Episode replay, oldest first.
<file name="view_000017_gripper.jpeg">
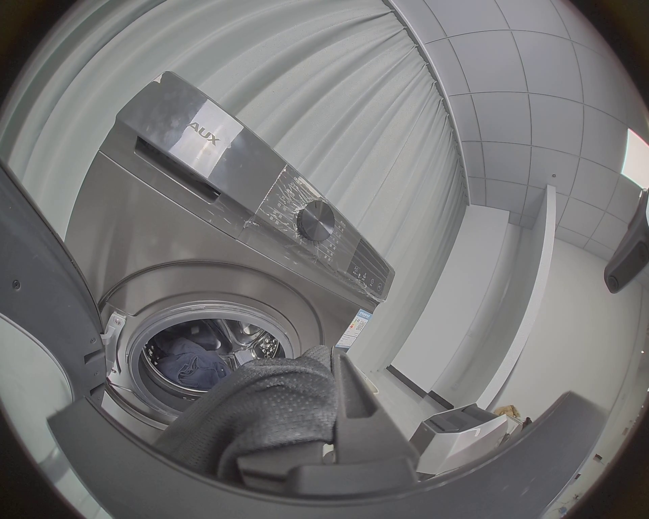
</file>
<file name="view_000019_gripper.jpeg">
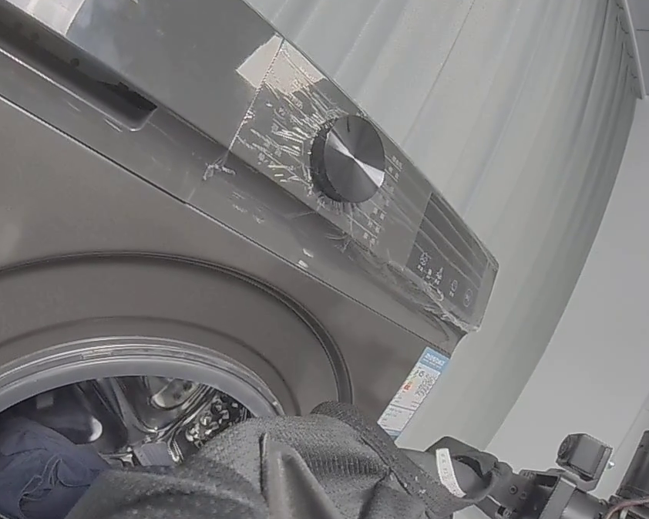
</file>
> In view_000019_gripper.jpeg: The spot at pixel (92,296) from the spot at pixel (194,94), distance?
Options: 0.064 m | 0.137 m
0.137 m
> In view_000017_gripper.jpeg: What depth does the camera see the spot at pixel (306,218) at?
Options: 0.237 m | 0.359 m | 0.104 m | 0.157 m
0.237 m
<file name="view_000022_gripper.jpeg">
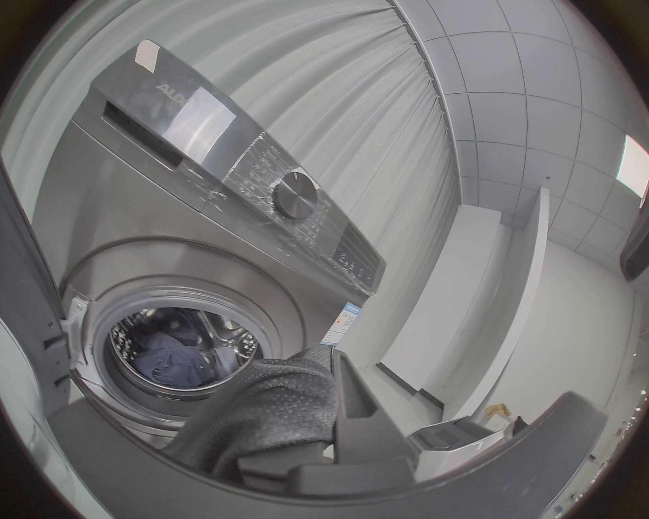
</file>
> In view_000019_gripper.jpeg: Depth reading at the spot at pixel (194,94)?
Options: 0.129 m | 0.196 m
0.196 m
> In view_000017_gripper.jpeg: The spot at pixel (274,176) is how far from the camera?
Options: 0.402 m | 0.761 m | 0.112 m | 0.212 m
0.212 m
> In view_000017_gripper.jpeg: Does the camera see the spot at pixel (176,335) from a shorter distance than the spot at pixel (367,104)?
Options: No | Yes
Yes
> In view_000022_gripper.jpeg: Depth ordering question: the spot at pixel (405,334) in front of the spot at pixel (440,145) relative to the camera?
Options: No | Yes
No
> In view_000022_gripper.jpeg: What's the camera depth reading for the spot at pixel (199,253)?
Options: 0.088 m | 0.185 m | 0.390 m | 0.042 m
0.185 m
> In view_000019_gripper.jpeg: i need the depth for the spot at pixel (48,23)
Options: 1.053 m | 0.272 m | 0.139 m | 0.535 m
0.139 m
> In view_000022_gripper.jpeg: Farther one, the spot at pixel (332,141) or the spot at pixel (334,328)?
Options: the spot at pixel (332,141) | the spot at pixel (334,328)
the spot at pixel (332,141)
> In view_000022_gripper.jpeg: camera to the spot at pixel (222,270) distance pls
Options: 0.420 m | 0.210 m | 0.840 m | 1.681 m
0.210 m
